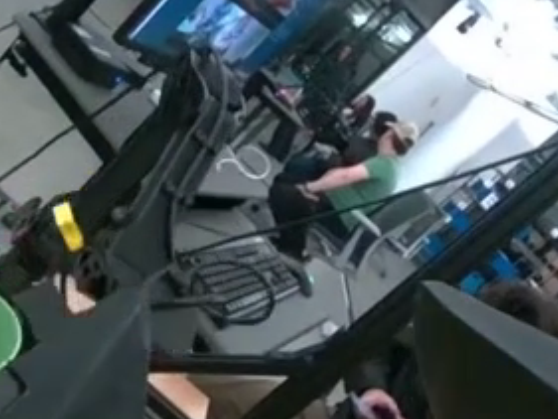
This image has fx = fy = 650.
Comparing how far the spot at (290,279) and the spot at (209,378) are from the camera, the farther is the spot at (290,279).
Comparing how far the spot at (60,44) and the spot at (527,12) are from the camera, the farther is the spot at (527,12).
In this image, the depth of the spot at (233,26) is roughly one hundred thirty-seven centimetres.
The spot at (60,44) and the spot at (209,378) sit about sixty-nine centimetres from each other.
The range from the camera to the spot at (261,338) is one hundred seventeen centimetres.
